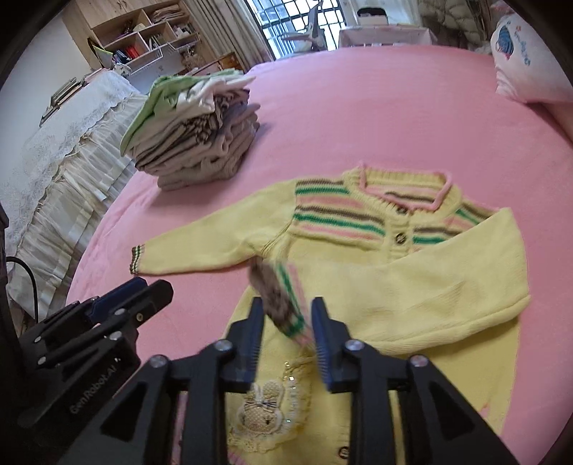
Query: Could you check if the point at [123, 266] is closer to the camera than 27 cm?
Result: No.
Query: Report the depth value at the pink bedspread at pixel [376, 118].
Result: 35.5 cm.
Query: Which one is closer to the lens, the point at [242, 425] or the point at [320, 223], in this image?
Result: The point at [242, 425].
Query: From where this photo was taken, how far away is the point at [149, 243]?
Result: 35.8 cm.
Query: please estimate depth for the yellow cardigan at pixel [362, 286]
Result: 19.3 cm.
